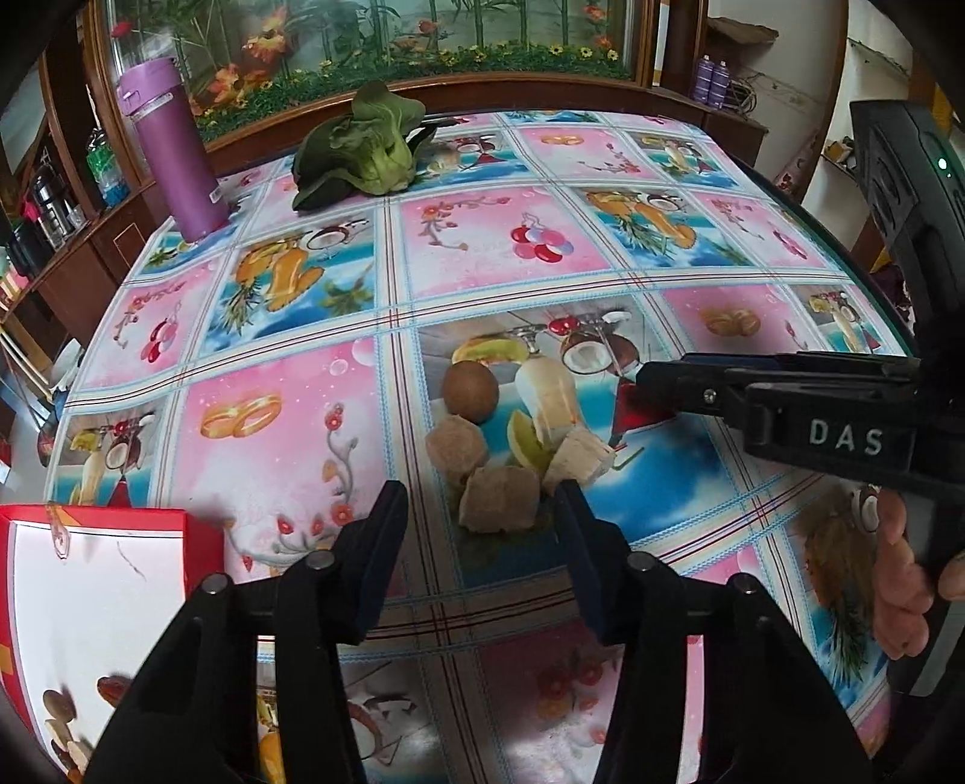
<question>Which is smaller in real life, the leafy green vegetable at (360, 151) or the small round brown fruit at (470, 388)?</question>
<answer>The small round brown fruit.</answer>
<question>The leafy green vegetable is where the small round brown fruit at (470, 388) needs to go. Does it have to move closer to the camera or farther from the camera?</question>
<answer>Farther.</answer>
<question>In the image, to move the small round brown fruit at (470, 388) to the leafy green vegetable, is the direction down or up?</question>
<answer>Up.</answer>
